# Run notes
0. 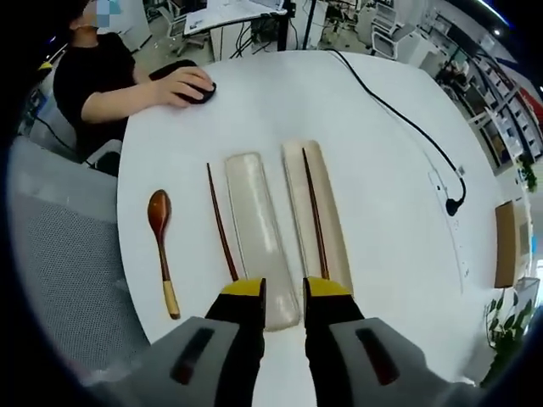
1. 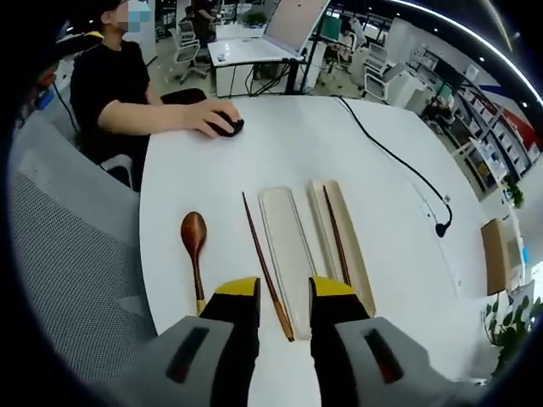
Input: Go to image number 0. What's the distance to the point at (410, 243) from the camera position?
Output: The camera is 22.5 centimetres from the point at (410, 243).
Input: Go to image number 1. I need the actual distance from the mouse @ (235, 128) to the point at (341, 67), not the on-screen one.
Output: I get 425.9 centimetres.
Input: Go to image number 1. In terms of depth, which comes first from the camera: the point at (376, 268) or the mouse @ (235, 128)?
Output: The point at (376, 268) is nearer.
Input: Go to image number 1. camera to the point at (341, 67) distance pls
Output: About 312.9 centimetres.
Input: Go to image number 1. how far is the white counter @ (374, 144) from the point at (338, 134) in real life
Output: That's roughly 11.2 centimetres.
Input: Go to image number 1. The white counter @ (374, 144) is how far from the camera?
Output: Looks like 43.0 centimetres.
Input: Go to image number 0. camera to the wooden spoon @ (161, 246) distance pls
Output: 19.7 centimetres or so.
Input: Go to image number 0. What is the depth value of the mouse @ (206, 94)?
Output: Roughly 27.4 centimetres from the viewpoint.
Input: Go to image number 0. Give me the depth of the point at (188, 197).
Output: Close to 22.7 centimetres.
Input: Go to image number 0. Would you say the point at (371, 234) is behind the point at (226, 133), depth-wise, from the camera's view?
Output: No
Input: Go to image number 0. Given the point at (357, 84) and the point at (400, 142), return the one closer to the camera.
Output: It's the point at (400, 142).
